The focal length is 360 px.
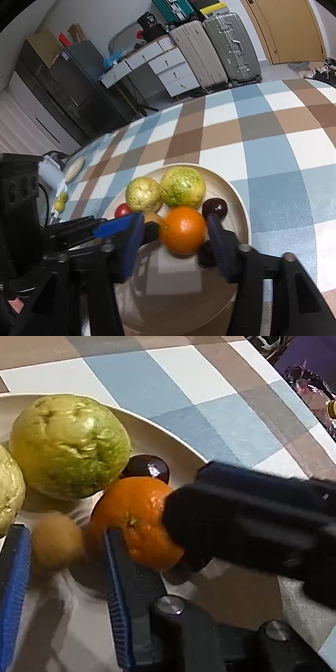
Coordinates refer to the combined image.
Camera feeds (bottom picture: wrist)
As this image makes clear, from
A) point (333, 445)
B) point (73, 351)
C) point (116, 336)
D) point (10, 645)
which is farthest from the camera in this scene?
point (333, 445)

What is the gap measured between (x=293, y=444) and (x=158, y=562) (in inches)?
8.54

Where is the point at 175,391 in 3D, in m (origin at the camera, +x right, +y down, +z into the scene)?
(0.007, -0.086, 0.267)

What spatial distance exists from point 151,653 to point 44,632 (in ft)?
0.242

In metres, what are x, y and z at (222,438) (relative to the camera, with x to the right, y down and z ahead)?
(0.041, -0.047, 0.262)

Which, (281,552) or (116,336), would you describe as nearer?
(281,552)

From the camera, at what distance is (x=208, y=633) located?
0.081 m

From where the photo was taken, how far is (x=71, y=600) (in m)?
0.148

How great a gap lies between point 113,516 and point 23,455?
0.045 meters

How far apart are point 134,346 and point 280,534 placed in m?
0.232

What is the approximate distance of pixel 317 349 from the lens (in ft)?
3.954

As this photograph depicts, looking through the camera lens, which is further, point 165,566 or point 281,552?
point 165,566

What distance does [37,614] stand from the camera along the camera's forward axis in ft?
0.449

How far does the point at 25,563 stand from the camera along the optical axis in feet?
0.352

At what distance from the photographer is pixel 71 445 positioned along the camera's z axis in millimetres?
135

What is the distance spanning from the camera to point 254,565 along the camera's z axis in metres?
0.101

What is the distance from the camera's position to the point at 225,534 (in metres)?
0.105
